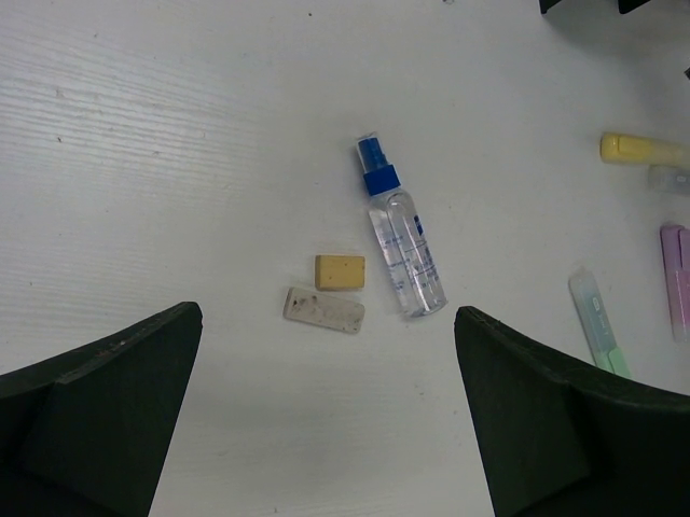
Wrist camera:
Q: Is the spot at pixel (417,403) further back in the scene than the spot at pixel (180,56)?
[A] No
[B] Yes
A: B
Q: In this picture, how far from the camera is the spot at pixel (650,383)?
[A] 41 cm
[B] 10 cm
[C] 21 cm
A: A
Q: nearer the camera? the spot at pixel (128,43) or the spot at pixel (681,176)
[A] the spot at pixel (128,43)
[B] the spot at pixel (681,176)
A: A
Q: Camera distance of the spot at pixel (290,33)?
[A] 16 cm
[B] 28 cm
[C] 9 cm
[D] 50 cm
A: B
